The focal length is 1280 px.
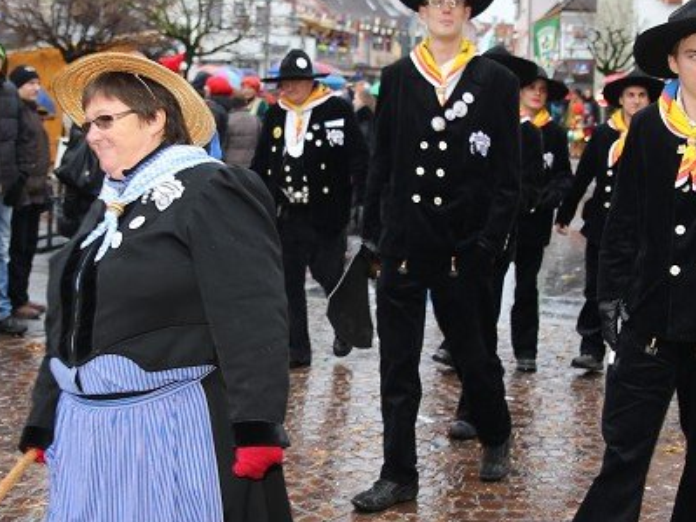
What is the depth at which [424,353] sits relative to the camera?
9.75 meters

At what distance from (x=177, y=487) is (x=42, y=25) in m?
23.5

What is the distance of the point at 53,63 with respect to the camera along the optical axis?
23811mm

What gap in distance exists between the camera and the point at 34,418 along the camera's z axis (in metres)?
3.79

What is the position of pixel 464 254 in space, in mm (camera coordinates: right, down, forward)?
(556, -34, 6209)

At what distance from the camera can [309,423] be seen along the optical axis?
767cm

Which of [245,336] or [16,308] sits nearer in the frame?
[245,336]

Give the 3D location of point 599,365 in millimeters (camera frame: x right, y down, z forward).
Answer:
(1795, 750, 9343)

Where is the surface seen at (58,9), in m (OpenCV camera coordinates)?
(-5.91, -5.12, 25.79)

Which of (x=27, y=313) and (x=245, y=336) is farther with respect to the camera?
(x=27, y=313)

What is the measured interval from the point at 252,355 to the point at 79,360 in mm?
551

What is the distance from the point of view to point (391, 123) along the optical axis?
6240 mm

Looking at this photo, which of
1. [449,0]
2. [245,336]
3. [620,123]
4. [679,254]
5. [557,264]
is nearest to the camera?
[245,336]

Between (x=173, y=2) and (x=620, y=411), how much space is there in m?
33.8

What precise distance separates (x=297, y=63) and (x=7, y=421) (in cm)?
334

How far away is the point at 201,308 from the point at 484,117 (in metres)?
2.85

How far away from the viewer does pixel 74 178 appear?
8.50m

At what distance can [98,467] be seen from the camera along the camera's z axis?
3478 millimetres

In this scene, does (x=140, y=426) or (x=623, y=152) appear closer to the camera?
(x=140, y=426)

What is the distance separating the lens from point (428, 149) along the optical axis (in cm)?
614

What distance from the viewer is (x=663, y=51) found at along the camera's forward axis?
509 cm

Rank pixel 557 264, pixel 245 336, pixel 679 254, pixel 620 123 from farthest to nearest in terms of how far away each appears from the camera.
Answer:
pixel 557 264, pixel 620 123, pixel 679 254, pixel 245 336

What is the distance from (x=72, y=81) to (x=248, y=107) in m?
9.57
